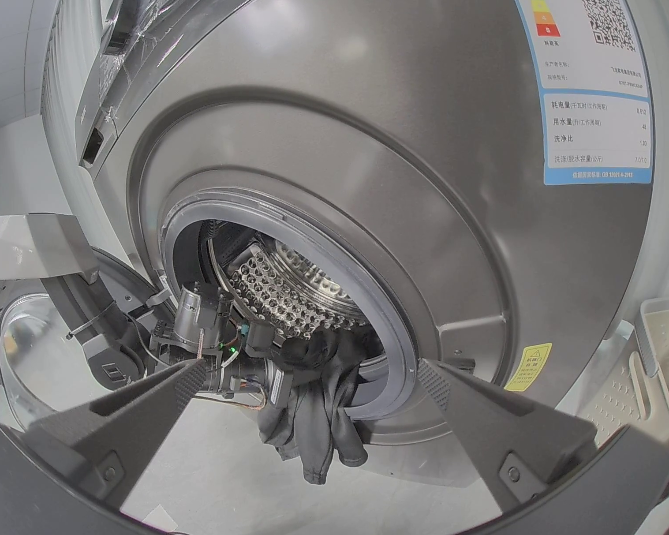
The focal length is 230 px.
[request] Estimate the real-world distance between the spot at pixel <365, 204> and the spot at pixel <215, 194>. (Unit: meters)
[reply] 0.111
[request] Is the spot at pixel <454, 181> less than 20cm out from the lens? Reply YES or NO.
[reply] YES.
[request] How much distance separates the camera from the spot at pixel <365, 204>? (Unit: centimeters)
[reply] 11.8
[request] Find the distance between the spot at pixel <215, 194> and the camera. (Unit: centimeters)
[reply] 15.0
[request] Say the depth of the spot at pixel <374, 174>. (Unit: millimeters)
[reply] 105
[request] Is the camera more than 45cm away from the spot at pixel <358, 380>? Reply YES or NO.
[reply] NO.
